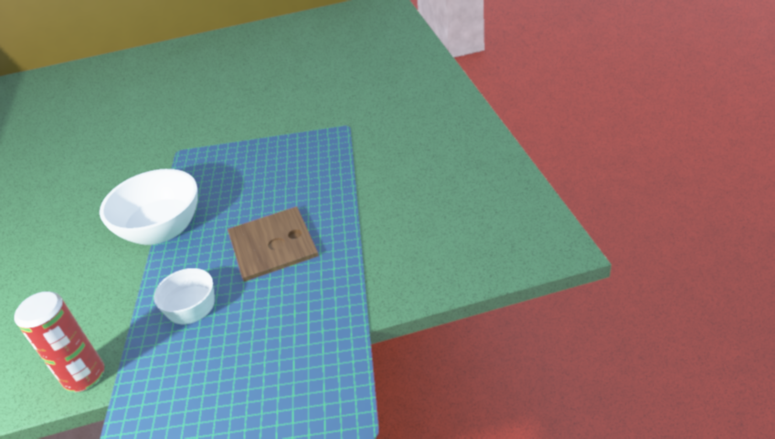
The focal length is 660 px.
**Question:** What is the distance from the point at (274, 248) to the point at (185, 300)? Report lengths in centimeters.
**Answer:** 15

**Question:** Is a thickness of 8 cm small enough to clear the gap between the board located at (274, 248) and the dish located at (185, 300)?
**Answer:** no

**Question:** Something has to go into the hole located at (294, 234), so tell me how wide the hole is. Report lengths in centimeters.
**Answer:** 2

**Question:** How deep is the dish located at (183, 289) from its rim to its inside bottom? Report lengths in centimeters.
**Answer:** 3

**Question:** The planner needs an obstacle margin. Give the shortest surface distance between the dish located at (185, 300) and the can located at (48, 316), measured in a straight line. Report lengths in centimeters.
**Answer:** 9

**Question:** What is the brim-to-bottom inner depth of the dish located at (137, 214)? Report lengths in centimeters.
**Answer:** 4

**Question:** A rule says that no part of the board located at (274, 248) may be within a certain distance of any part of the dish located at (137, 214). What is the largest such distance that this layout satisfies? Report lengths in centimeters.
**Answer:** 6

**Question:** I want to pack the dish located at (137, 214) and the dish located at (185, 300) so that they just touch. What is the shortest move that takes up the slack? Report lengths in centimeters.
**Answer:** 10

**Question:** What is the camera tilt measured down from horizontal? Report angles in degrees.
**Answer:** 41

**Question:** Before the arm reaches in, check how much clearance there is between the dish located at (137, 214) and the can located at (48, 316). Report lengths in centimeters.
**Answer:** 19

